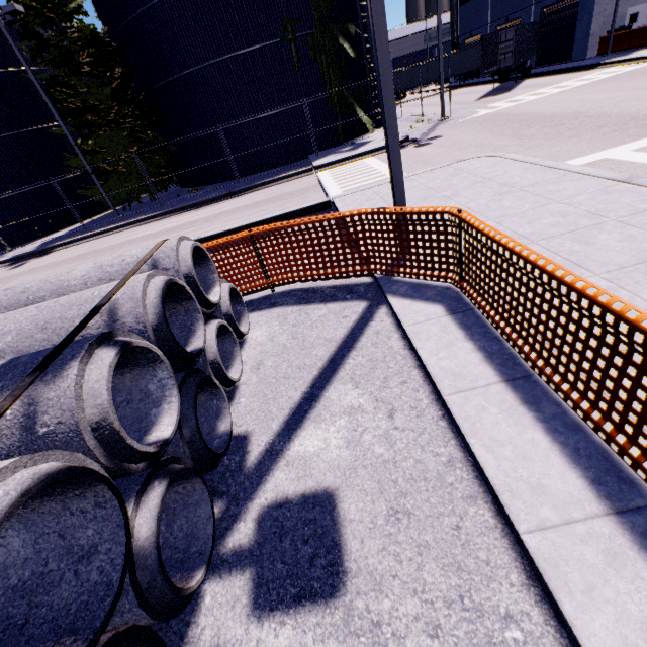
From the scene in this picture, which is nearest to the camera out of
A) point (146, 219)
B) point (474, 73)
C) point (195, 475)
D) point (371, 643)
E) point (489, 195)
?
point (371, 643)

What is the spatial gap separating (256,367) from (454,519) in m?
3.01

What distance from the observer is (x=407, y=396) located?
137 inches

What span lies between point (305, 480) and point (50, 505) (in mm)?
1860

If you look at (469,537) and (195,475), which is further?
(195,475)

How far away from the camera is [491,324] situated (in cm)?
384

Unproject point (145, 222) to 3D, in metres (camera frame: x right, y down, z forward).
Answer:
(-9.48, -5.34, 17.19)

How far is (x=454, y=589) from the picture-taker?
2123 mm

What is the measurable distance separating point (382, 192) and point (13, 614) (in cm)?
1021

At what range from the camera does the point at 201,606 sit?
241 cm

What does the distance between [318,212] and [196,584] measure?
395 inches

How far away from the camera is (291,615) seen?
7.32 feet

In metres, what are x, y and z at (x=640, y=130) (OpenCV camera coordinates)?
(8.89, -5.40, 9.08)

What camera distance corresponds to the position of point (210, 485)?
3.22 metres

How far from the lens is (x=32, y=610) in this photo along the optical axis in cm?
175

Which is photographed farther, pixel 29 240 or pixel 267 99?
pixel 29 240

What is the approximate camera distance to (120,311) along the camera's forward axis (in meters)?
2.84

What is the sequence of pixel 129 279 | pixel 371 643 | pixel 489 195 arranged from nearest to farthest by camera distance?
pixel 371 643 < pixel 129 279 < pixel 489 195

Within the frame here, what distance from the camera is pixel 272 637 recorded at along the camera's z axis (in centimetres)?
216

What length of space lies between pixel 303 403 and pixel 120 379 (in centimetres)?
187

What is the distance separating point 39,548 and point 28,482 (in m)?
0.83

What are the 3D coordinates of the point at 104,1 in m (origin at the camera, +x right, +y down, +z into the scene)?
(-12.61, -18.55, 18.64)
